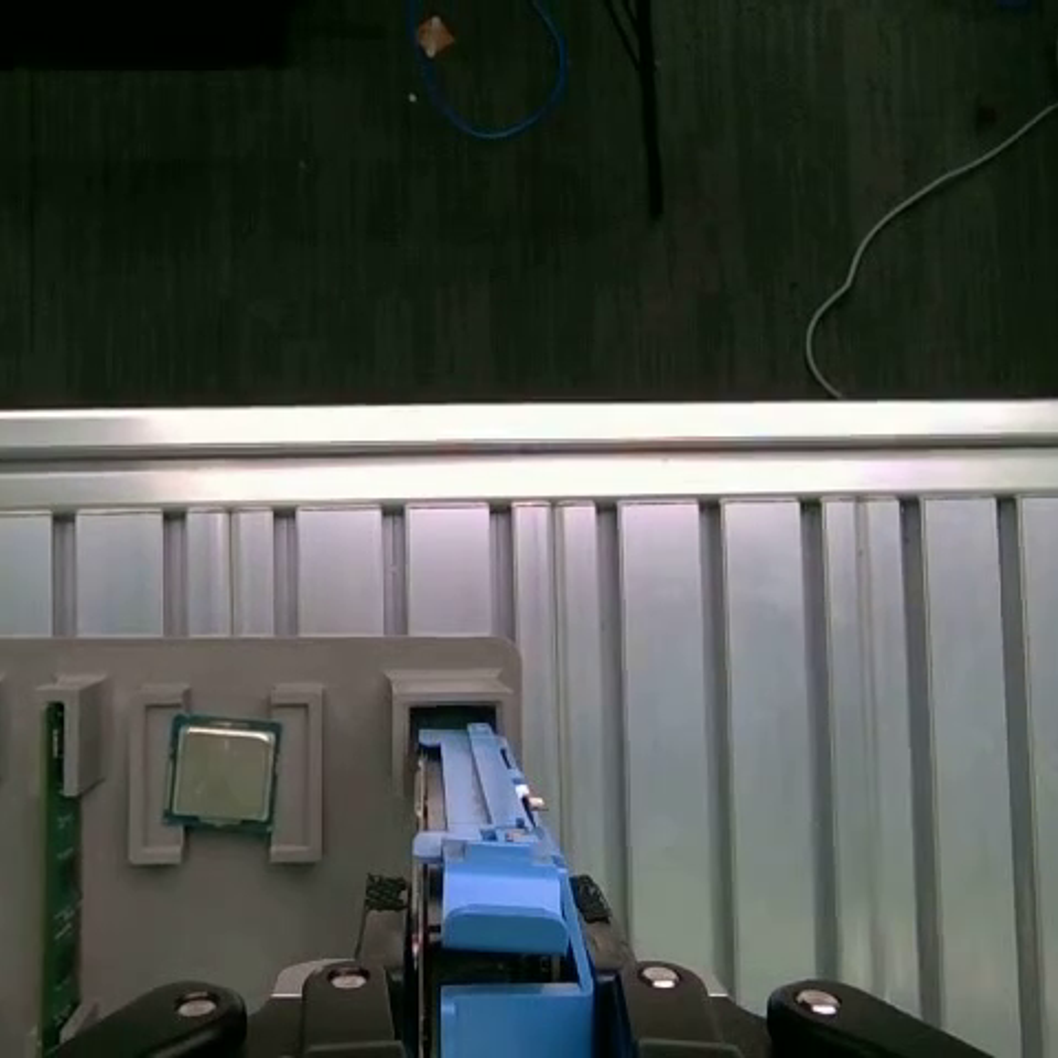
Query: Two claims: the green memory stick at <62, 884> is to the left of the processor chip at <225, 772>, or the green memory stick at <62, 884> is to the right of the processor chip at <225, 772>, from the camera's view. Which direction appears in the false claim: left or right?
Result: right
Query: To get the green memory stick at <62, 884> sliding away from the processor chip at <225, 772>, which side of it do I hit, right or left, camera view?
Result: right
